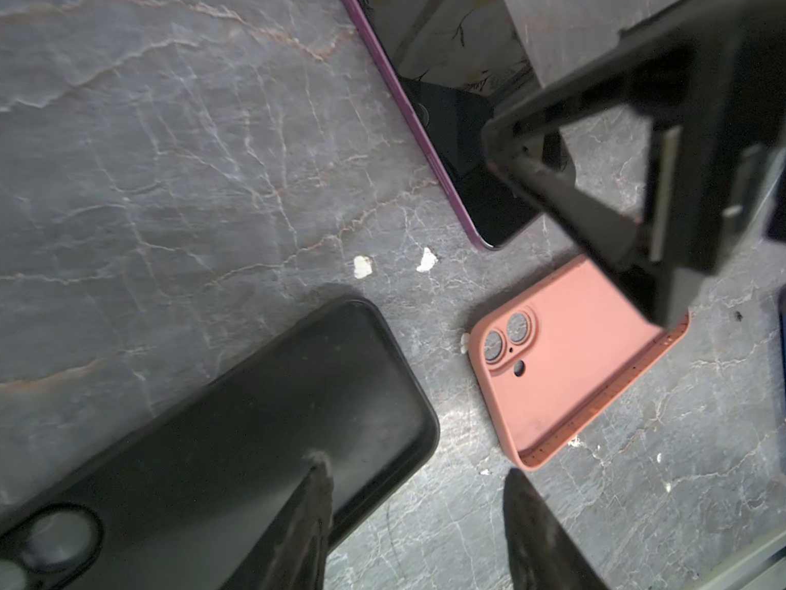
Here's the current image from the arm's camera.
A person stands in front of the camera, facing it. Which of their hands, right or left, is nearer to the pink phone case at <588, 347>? left
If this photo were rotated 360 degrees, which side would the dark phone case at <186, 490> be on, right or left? left
